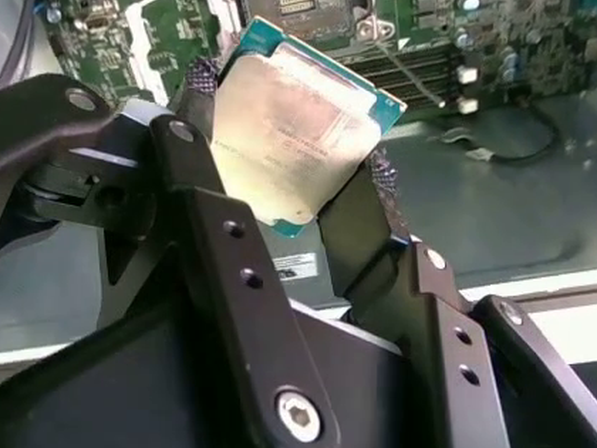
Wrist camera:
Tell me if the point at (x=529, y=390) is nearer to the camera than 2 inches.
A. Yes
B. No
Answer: B
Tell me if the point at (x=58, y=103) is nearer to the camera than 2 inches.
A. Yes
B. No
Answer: B
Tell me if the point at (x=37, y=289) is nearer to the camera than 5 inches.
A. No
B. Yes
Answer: A
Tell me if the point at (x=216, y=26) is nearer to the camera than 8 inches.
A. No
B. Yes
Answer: A
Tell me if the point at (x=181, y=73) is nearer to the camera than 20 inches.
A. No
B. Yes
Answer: B
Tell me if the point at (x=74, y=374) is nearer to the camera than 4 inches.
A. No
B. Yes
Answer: B
